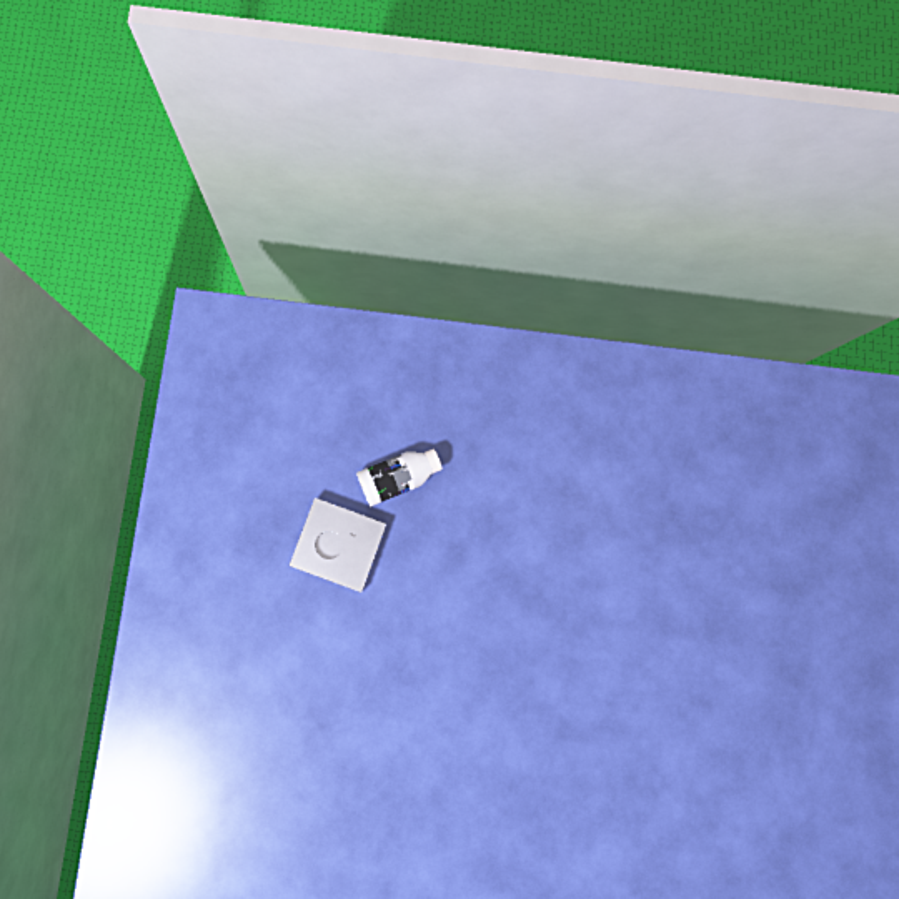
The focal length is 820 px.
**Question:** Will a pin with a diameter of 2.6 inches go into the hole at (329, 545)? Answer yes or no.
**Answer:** no

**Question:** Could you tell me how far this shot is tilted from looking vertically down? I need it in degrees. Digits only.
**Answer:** 10

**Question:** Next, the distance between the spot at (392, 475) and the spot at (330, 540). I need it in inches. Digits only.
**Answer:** 4.7

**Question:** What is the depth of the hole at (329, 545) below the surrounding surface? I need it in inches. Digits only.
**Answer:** 0.4

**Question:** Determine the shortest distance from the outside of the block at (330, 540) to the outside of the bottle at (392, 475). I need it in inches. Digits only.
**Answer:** 0.6

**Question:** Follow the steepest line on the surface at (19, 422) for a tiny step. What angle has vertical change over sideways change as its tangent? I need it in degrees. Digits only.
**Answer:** 90

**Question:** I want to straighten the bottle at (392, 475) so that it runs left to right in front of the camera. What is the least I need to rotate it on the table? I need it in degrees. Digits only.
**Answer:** 23

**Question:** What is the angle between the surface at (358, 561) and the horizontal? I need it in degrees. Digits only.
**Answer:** 0

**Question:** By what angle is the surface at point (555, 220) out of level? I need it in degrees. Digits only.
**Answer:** 90

